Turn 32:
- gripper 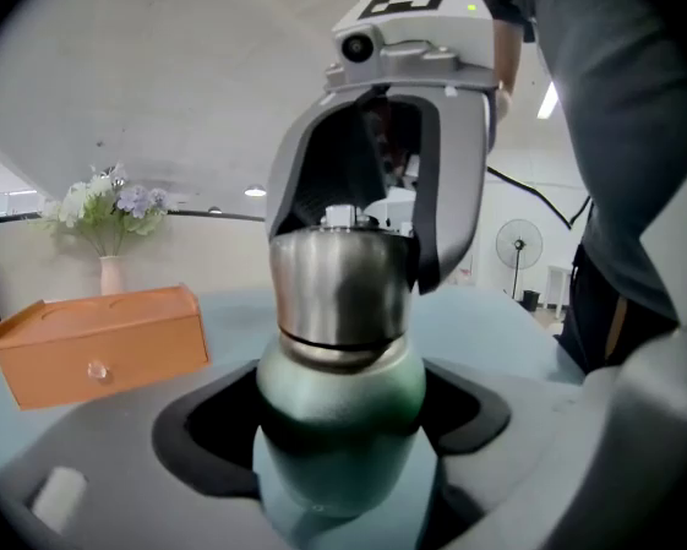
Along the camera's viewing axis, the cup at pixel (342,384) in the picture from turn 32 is 6.7 cm out.
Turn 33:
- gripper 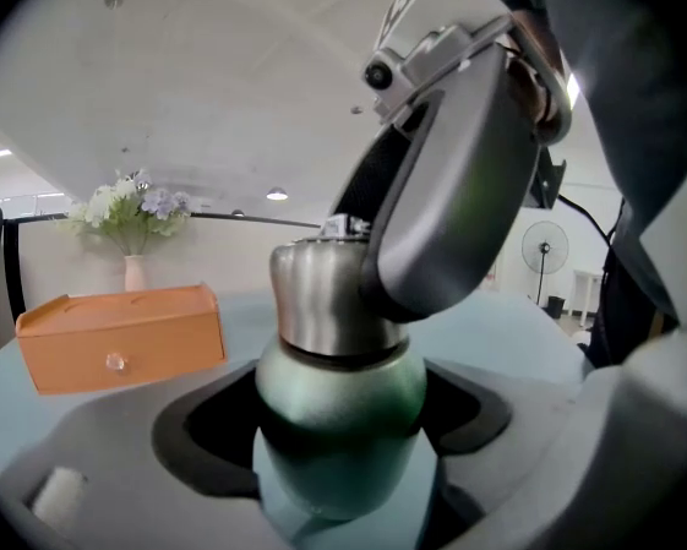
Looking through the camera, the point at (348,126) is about 294.3 cm away.
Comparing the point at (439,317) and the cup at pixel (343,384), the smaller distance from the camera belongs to the cup at pixel (343,384).
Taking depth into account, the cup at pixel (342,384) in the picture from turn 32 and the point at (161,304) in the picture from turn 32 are 25.5 cm apart.
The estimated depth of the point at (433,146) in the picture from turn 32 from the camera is 5.8 cm.
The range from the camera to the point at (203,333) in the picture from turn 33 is 17.5 cm.
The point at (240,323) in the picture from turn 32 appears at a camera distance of 31.8 cm.
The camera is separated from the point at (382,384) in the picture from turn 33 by 6.7 cm.
